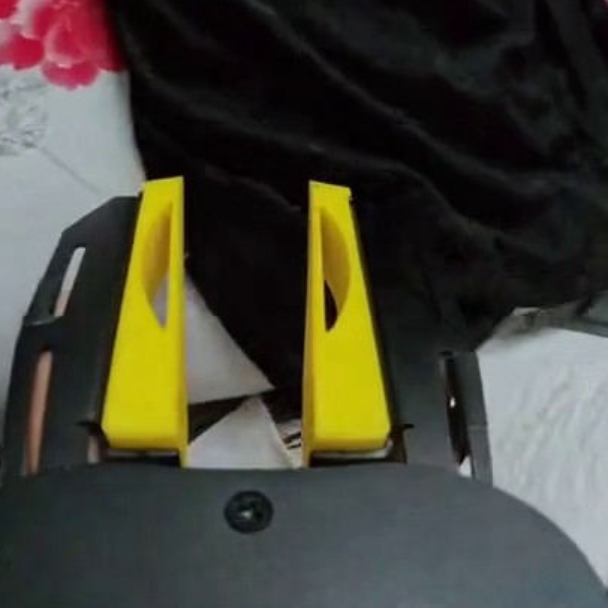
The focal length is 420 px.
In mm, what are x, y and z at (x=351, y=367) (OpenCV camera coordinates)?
(9, 12, 80)

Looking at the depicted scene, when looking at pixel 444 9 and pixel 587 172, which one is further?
pixel 587 172

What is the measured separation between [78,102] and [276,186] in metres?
0.10

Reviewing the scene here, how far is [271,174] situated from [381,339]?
0.410ft

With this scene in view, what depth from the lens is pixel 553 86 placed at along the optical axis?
291 millimetres

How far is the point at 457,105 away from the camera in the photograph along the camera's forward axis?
231mm

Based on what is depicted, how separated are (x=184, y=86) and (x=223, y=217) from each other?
6.3 cm

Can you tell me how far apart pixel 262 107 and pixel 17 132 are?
0.12 metres

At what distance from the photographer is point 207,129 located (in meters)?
0.17

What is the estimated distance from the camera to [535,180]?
0.27 m

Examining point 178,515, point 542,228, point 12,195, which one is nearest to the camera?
point 178,515

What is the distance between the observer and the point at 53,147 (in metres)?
0.15

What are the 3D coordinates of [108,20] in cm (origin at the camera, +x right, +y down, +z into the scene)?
(-8.8, -12.4, 14.6)

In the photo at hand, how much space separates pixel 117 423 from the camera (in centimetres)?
6.7

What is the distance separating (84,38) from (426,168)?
7.44 inches

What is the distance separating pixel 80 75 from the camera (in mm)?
149

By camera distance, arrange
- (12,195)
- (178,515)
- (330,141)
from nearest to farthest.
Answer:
1. (178,515)
2. (12,195)
3. (330,141)

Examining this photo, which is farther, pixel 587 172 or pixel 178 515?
pixel 587 172

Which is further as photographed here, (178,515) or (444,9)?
(444,9)

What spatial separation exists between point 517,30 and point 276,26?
22.1cm

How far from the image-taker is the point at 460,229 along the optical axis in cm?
23.1

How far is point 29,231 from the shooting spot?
15.6cm

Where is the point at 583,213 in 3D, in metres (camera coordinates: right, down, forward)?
(0.209, -0.054, 0.273)
